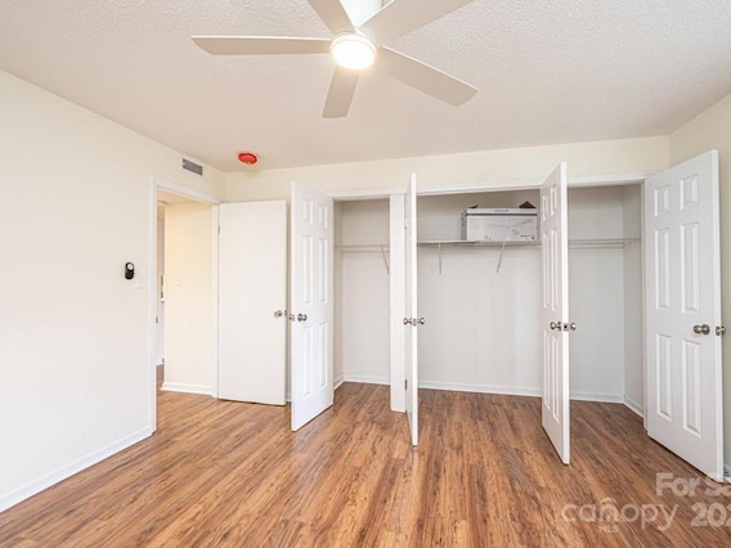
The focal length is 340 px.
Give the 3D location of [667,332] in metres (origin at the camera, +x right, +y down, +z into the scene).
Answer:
(2.23, 0.43, 2.43)

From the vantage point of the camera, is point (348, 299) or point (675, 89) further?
point (348, 299)

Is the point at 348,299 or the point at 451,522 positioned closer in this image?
the point at 451,522

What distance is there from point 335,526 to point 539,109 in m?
2.89

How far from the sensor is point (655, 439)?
257 cm

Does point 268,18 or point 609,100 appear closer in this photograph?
point 268,18

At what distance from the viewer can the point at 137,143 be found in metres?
2.80

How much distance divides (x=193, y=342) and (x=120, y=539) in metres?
2.34

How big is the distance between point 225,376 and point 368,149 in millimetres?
2732

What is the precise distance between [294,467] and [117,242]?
2.11m

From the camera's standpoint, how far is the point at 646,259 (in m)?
2.66

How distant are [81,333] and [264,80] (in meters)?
2.09

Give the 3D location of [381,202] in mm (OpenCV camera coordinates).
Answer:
(199, -857, 4070)

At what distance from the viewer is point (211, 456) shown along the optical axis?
8.29ft

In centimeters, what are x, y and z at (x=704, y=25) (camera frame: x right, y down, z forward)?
(158, -116, 153)

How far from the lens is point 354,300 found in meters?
4.16

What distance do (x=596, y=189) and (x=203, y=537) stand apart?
425 centimetres

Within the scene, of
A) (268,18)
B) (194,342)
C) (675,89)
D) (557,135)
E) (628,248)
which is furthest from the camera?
(194,342)

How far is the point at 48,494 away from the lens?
2.11m

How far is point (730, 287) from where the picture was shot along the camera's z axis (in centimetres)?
209

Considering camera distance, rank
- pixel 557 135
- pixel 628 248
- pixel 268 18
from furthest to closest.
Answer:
pixel 628 248, pixel 557 135, pixel 268 18

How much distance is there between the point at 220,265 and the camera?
3648mm

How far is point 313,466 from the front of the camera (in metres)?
2.34
